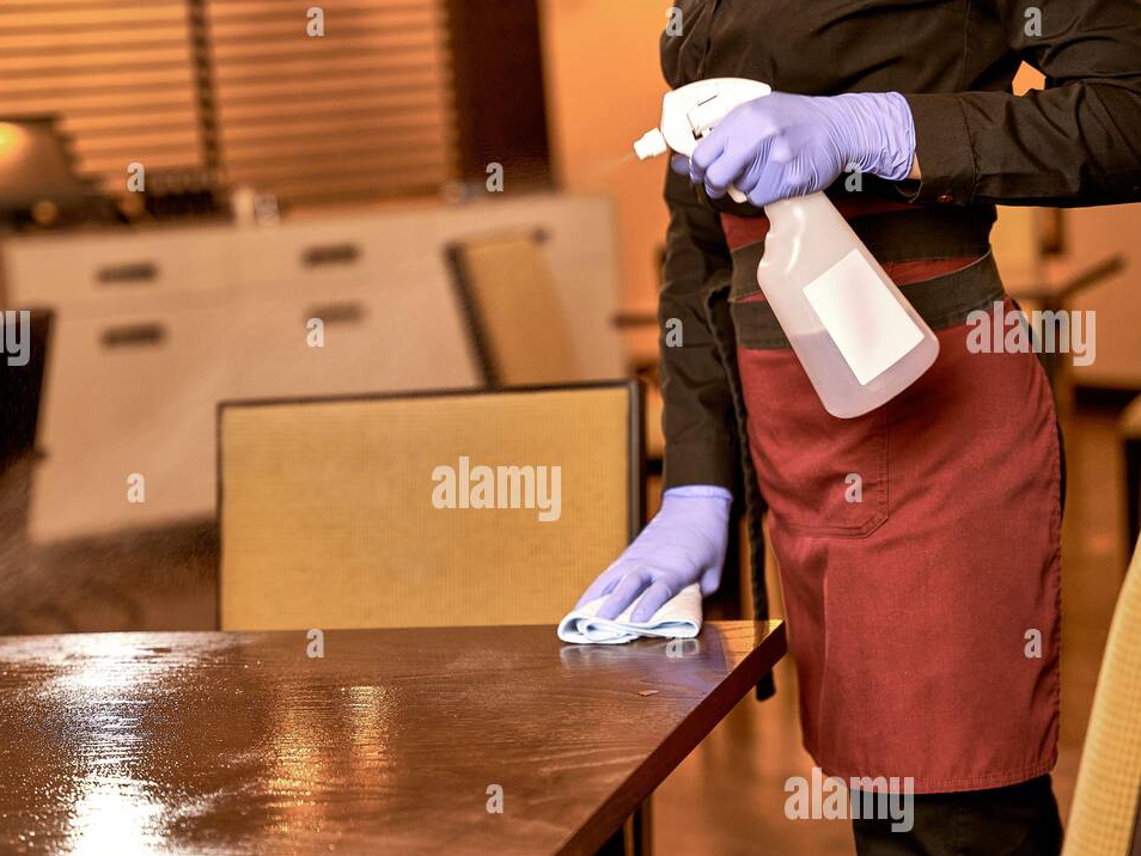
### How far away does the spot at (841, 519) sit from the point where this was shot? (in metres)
Approximately 2.022 metres

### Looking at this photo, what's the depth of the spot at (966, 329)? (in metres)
Approximately 1.987 metres

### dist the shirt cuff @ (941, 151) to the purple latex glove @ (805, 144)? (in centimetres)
Approximately 10.7 centimetres

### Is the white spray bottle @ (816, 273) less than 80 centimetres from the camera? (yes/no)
No

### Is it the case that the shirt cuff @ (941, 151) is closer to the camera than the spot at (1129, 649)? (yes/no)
No

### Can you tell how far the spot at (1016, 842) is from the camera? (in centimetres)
Approximately 201.3 centimetres

